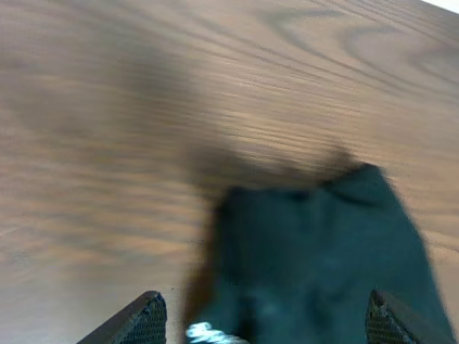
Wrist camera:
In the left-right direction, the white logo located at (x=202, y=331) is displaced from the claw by 4.0 cm left.
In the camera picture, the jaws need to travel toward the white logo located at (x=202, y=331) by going down.
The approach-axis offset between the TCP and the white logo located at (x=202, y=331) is 10.8 cm.
